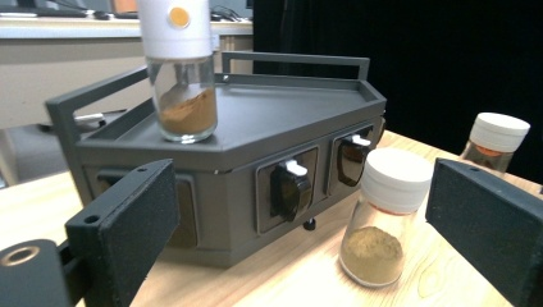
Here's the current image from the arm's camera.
[request] Between the spot at (372,177) and the spot at (413,73), what's closest to the camera?
Options: the spot at (372,177) | the spot at (413,73)
[reply] the spot at (372,177)
[request] Between the spot at (106,145) and the spot at (252,88), what's closest to the camera?
Options: the spot at (252,88) | the spot at (106,145)
[reply] the spot at (106,145)
[request] Between the spot at (101,53) and the spot at (190,179), what's closest to the camera?
Options: the spot at (190,179) | the spot at (101,53)
[reply] the spot at (190,179)
[request] Can you tell how far the spot at (290,45) is from the camera?
Options: 807 millimeters | 263 millimeters | 461 millimeters | 1415 millimeters
[reply] 1415 millimeters
[request] What's the spatial distance between the spot at (413,73) and the spot at (106,145)?
Options: 287 millimeters | 1020 millimeters | 668 millimeters | 438 millimeters
[reply] 1020 millimeters
[request] Estimate the true distance between the spot at (252,88) and the spot at (290,45).
Options: 4490 millimeters | 1092 millimeters | 2214 millimeters
[reply] 1092 millimeters
